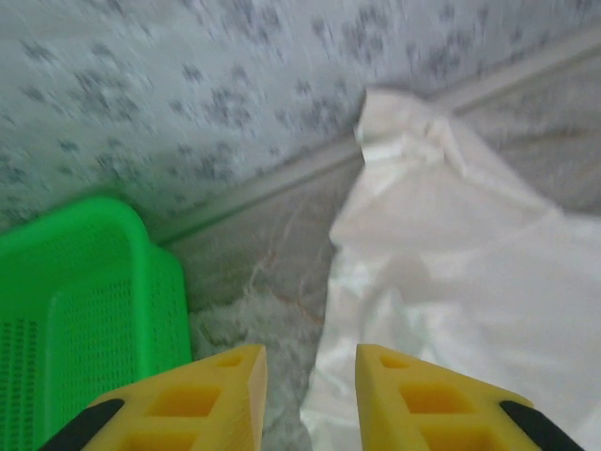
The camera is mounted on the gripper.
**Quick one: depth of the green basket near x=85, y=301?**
about 42.0 centimeters

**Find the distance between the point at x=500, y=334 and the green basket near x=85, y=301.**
about 42.4 centimeters

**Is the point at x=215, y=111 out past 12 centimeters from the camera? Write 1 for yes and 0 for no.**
1

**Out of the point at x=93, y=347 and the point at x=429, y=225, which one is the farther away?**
the point at x=93, y=347

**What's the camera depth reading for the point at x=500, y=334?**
about 27.3 centimeters

